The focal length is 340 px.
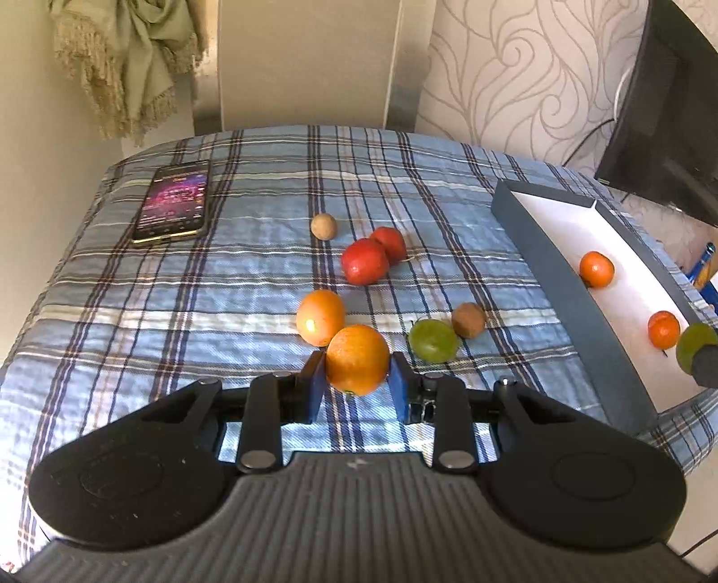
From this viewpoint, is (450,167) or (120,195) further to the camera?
(450,167)

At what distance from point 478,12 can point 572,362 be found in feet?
1.93

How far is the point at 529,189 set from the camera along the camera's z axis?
357mm

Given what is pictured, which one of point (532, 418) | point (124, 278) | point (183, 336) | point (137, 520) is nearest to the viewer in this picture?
point (137, 520)

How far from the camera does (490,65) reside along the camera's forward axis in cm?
50.4

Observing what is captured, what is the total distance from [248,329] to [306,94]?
0.44 m

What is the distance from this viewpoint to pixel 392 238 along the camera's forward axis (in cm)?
26.3

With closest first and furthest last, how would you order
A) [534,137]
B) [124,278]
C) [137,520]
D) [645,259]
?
[137,520]
[124,278]
[645,259]
[534,137]

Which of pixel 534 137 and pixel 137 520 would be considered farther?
pixel 534 137

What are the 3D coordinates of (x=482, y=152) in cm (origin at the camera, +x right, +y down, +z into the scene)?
(19.4, -20.4, 47.5)

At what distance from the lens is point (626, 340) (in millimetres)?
232

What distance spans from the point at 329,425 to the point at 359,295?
0.347 ft

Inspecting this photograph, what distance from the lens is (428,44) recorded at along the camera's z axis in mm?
428

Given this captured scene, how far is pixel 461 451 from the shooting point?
63 millimetres

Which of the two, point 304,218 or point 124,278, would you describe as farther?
point 304,218

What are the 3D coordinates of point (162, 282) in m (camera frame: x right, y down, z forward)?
(-0.155, 0.000, 0.233)

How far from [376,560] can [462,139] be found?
700mm

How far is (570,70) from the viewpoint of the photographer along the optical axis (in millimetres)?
494

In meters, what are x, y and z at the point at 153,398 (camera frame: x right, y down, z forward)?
(-0.120, 0.068, 0.162)

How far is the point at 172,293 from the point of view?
226 mm

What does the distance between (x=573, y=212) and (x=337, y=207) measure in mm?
310

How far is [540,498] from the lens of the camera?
45mm

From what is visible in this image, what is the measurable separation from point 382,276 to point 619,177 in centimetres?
73.7
